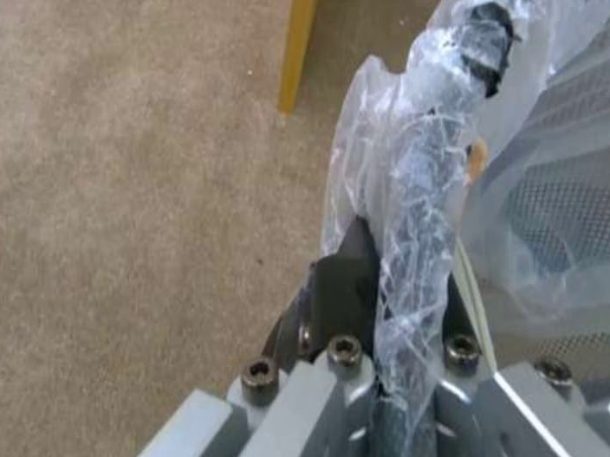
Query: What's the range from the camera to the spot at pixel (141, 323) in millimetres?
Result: 462
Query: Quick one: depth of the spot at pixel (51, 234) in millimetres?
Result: 491
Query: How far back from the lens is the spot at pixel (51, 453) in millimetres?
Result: 393
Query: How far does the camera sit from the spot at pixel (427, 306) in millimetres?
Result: 95
